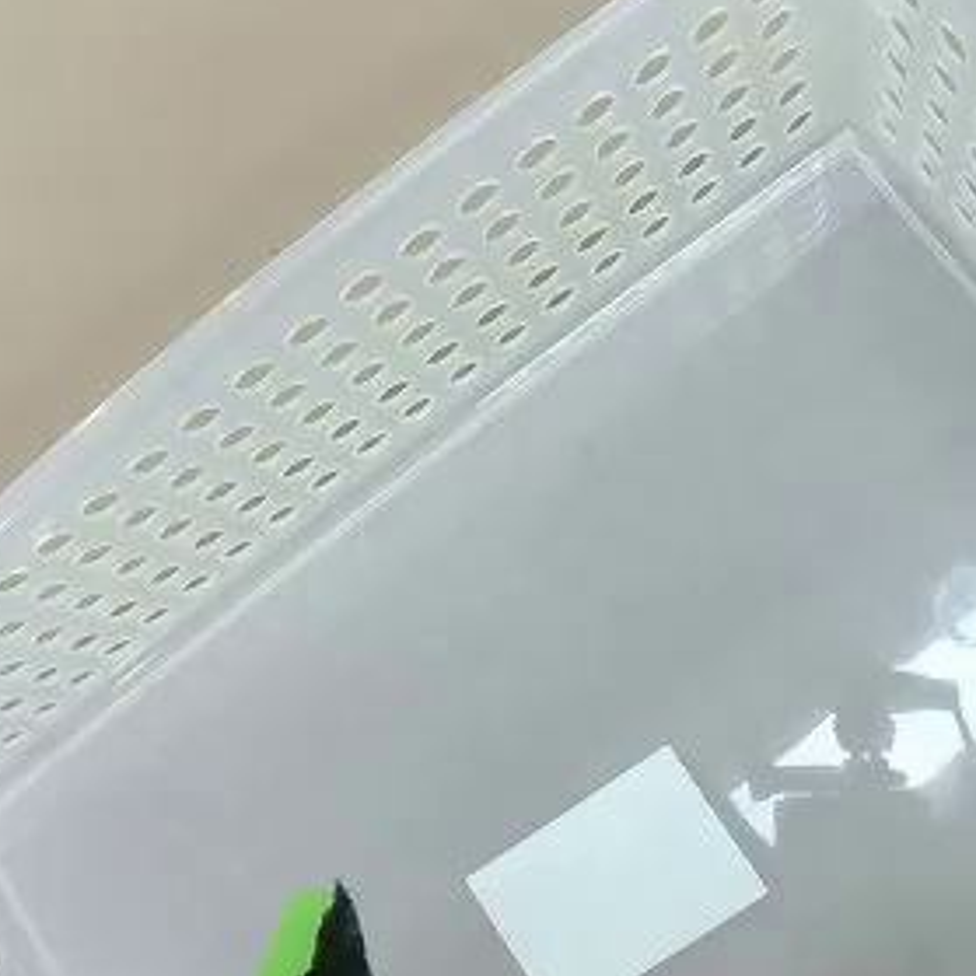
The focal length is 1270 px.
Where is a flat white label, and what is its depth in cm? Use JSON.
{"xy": [620, 879], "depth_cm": 24.1}
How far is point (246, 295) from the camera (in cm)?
19.5
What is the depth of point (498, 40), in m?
0.269
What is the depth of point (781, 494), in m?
0.247
